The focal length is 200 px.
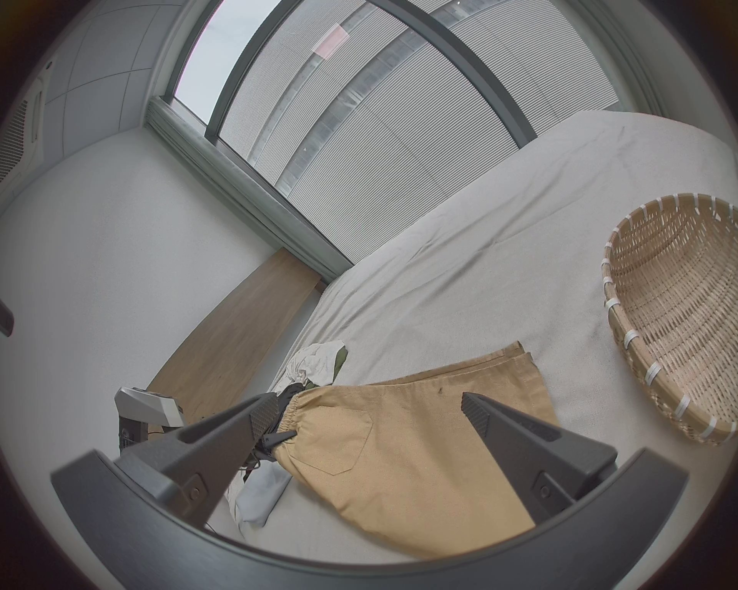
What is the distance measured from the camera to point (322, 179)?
1191 mm

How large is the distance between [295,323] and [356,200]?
0.910 metres

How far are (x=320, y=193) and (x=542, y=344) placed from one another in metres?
1.414

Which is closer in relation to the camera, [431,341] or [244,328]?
[431,341]

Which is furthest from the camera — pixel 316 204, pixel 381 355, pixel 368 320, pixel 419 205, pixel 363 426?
pixel 316 204

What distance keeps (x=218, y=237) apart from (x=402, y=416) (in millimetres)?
1557

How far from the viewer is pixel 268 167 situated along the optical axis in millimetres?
1210

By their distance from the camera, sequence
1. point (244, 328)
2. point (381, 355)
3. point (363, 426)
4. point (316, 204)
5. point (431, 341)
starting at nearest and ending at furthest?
point (363, 426) → point (431, 341) → point (381, 355) → point (244, 328) → point (316, 204)

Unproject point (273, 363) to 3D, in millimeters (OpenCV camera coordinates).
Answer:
(-551, 388, 1051)

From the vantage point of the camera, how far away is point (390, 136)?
93.3 cm

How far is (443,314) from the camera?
38.6 centimetres

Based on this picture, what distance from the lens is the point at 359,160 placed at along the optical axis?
3.486 ft

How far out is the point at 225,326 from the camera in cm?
93.4

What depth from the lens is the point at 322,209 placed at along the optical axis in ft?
4.366

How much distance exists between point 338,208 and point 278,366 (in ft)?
3.545

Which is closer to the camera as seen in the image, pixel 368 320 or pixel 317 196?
pixel 368 320

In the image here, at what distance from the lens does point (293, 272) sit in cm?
140.4

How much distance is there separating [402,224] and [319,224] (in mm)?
609

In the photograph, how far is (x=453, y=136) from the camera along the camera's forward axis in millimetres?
850

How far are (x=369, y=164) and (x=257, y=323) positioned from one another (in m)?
1.151

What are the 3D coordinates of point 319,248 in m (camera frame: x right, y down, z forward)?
(-0.349, -0.339, 1.377)

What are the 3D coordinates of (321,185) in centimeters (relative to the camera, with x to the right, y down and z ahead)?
(-31.6, -74.0, 121.8)
